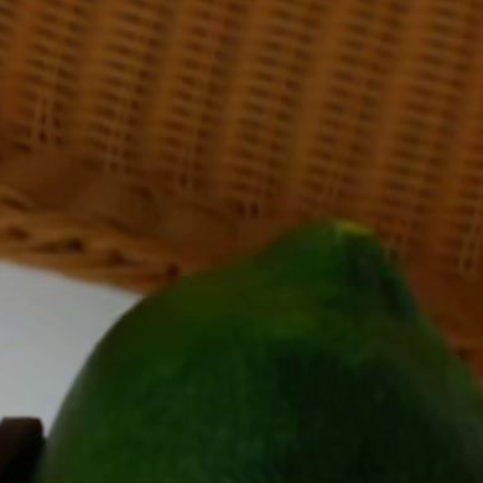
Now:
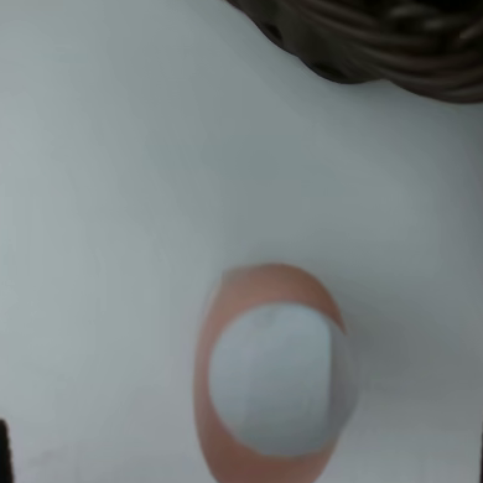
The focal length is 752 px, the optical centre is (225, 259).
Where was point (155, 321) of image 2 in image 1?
out of view
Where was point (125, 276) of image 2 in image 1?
out of view
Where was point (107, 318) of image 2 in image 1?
out of view
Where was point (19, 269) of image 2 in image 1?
out of view
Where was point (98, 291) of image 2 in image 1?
out of view
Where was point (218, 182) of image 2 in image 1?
out of view
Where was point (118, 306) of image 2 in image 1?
out of view
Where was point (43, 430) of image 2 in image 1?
out of view
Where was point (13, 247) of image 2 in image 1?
out of view
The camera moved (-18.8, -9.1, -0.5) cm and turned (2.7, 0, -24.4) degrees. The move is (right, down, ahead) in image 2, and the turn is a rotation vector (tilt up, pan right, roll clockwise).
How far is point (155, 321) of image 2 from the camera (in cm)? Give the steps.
In image 1: out of view, so can't triangulate
Estimated depth: about 25.7 cm
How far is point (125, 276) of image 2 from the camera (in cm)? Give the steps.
In image 1: out of view, so can't triangulate
Estimated depth: about 25.6 cm
